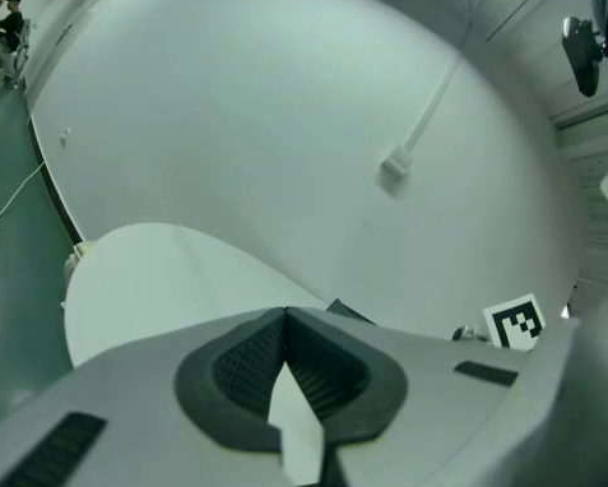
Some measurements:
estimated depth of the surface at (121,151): 24.1 in
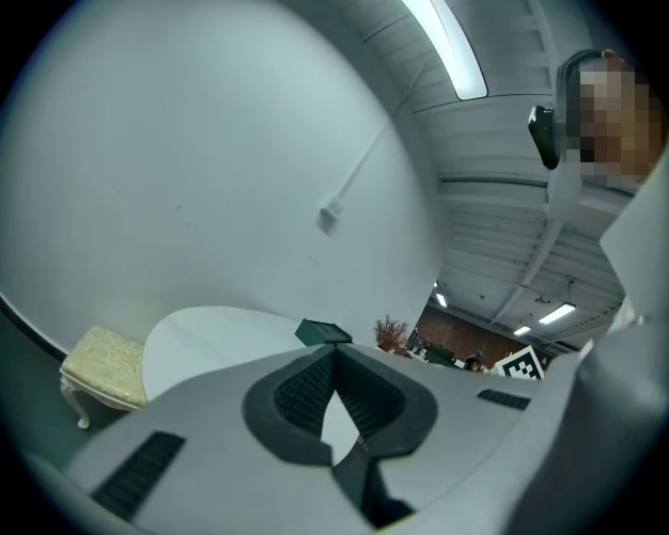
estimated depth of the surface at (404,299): 61.0 in
